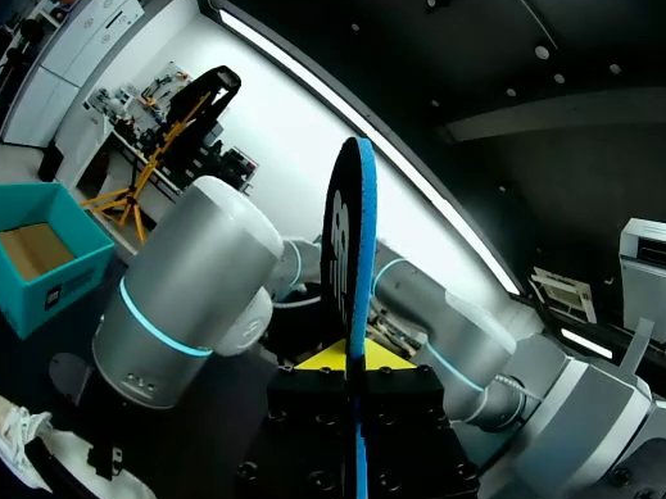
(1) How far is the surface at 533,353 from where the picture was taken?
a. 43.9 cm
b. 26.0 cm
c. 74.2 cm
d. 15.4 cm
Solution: a
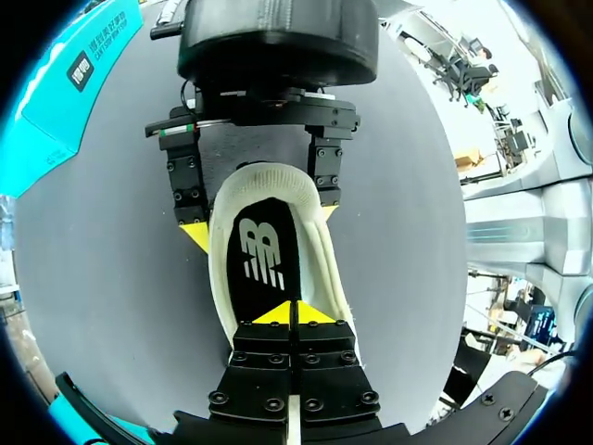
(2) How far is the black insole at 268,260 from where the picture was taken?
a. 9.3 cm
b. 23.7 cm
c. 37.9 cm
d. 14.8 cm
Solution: d
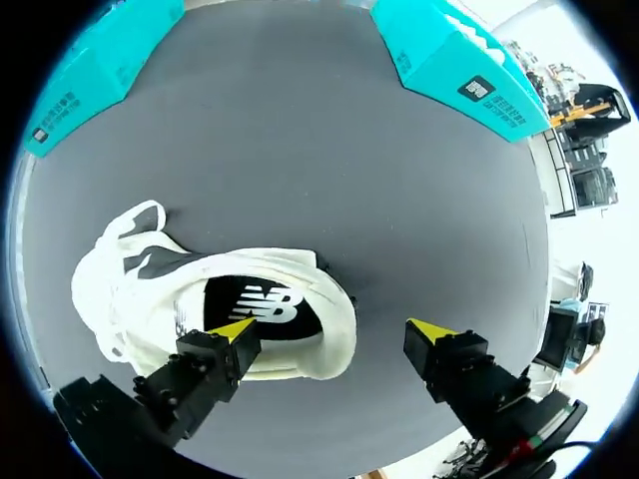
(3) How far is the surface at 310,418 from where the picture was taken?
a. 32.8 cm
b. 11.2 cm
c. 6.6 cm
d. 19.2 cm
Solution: d
